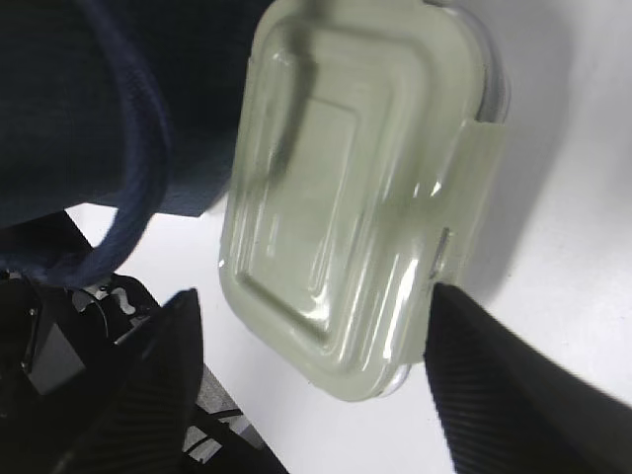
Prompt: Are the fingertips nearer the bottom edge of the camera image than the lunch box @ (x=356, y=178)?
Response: yes

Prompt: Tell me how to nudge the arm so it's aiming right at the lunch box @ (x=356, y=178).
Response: 17 mm to the right, then 15 mm up

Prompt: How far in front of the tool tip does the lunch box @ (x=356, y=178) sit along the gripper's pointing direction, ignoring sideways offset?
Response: 63 mm

